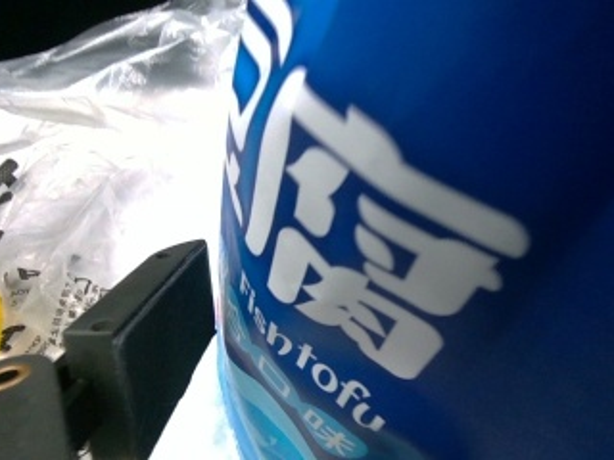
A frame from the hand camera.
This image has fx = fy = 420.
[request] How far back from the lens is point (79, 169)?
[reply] ~21.8 centimeters
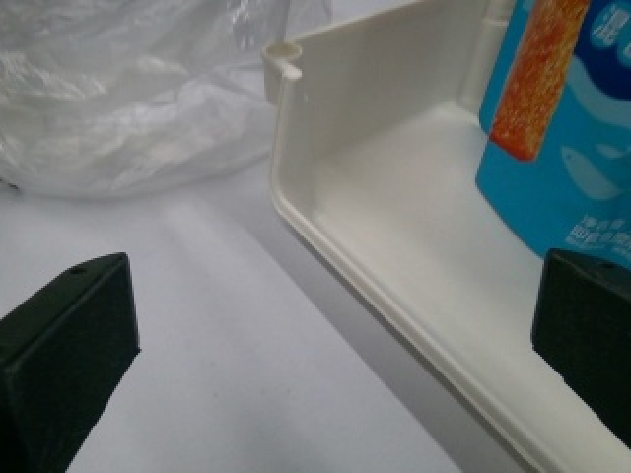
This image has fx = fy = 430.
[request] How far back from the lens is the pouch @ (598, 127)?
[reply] ~17.4 centimeters
